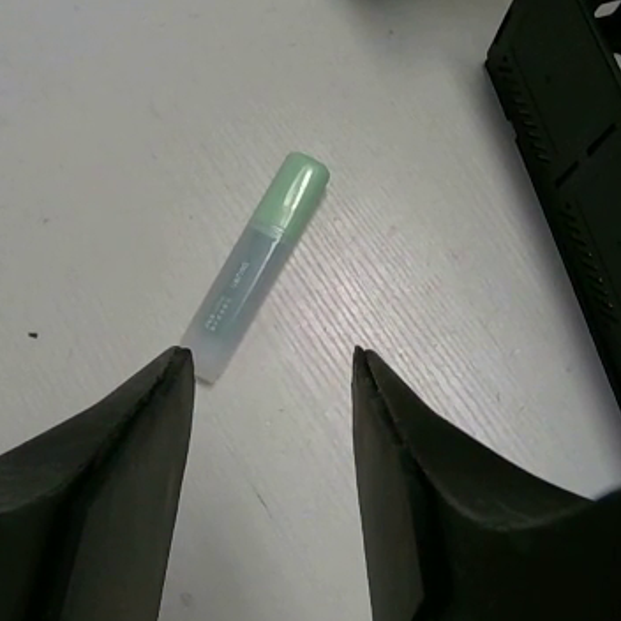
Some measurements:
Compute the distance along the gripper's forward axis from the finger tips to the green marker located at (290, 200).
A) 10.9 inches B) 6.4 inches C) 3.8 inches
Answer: B)
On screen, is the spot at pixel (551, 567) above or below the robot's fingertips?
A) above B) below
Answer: B)
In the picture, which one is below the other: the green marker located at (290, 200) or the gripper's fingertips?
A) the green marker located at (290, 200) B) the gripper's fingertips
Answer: B)
